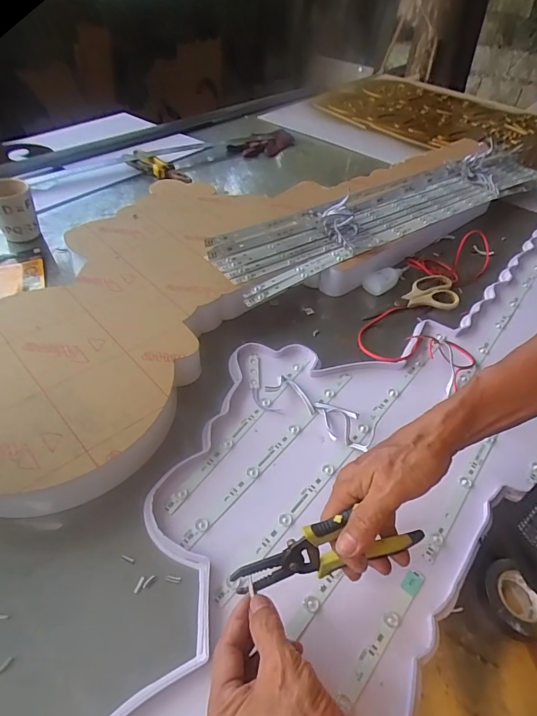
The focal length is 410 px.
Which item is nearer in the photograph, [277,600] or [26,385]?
[277,600]

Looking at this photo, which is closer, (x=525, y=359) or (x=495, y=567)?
(x=525, y=359)

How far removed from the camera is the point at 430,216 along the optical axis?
0.827 meters

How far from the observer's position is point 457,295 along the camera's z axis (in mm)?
712

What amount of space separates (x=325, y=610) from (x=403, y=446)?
17.4cm

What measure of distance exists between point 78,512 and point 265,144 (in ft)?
3.477

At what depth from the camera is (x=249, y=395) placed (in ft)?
1.758

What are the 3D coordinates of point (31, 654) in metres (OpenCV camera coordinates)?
(-0.197, 0.247, 0.345)

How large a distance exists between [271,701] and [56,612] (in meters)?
0.221

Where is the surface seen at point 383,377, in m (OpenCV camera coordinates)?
(0.162, 0.028, 0.580)

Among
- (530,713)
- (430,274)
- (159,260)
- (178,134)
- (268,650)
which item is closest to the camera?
(268,650)

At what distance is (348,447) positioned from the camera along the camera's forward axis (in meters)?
0.487

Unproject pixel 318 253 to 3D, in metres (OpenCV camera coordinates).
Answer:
(0.085, -0.177, 0.705)

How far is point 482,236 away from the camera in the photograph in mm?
834

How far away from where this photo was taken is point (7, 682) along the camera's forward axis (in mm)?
331

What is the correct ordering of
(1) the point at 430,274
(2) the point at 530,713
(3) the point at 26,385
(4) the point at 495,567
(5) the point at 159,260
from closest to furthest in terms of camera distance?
(2) the point at 530,713, (4) the point at 495,567, (3) the point at 26,385, (5) the point at 159,260, (1) the point at 430,274

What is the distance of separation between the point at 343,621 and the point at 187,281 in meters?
0.478

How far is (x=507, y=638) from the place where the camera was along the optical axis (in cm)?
36.7

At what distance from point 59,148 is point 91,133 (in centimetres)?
10.2

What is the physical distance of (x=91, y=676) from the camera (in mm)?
335

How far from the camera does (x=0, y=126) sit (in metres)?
1.484

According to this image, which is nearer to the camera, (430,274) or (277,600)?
(277,600)

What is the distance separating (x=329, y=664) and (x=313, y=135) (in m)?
1.349
